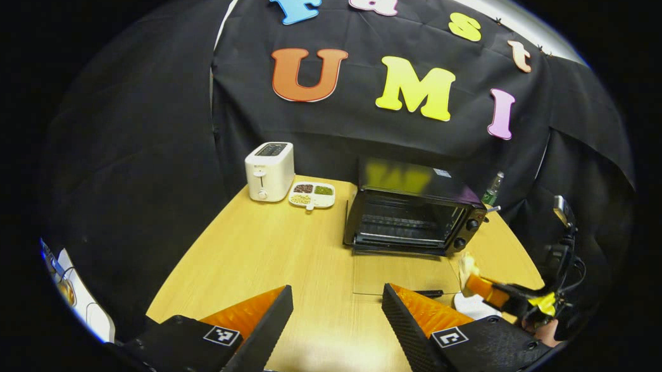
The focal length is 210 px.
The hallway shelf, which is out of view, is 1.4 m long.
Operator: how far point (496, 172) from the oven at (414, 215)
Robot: About 68.5 cm
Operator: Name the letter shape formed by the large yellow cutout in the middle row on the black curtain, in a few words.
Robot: a capital letter M
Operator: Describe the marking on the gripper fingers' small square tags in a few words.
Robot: black and white fiducial pattern
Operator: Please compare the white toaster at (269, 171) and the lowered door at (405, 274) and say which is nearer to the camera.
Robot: The lowered door
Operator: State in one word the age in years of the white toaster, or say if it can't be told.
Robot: unknown
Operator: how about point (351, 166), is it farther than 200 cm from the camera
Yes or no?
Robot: No
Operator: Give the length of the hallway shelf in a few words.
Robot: 1.4 m
